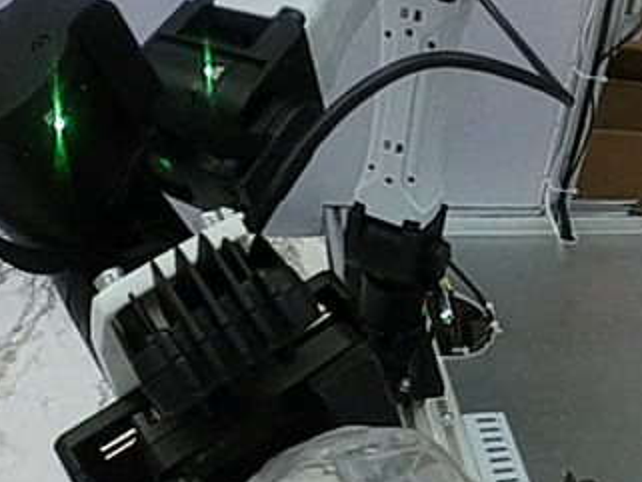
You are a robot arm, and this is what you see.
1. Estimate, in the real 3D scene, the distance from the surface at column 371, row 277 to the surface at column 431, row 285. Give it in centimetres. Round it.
5
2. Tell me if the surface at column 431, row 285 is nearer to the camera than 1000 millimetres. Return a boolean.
True
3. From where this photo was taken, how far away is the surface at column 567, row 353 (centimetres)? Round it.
63
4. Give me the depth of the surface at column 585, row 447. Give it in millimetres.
532
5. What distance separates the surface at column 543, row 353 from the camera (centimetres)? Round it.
63
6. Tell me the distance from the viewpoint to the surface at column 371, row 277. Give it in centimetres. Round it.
57
